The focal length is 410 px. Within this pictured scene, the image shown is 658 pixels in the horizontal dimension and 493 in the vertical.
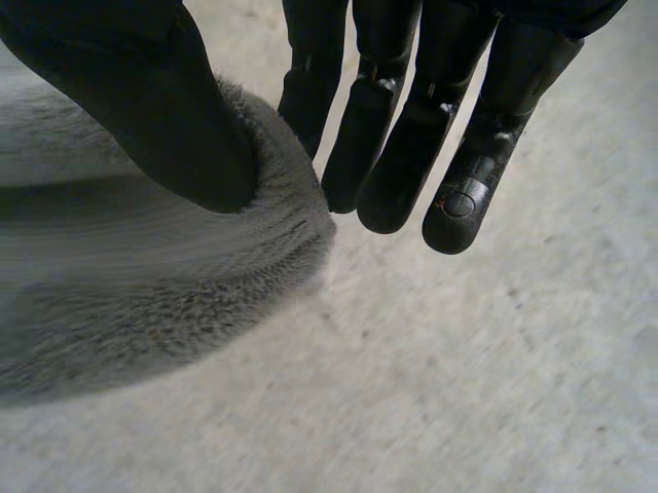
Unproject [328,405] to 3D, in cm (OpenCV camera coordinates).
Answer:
(0.4, 22.1, 55.1)

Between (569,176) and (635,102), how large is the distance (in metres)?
0.267

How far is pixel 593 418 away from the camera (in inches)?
24.64

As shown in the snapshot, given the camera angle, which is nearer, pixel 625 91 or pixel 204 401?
pixel 204 401

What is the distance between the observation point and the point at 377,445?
1.807ft

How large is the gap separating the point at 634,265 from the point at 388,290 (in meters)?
0.474

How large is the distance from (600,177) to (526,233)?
0.711 ft

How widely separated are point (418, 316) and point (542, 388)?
8.91 inches

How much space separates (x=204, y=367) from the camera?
530 mm

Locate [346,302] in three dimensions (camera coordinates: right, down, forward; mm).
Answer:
(32, 87, 595)

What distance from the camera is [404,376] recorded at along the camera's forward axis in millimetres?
584

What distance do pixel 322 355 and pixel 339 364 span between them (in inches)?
1.08

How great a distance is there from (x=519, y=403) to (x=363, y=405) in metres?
0.247

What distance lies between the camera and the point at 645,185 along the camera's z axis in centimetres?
77.6

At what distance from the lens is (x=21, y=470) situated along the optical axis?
461mm

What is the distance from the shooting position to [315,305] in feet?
1.915

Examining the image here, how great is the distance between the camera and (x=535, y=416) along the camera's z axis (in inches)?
23.93

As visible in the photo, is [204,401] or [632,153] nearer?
[204,401]

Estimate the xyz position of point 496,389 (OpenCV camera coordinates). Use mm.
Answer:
(257, 221, 607)

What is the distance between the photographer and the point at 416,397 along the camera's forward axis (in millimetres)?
579

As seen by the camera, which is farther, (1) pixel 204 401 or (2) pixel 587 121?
(2) pixel 587 121
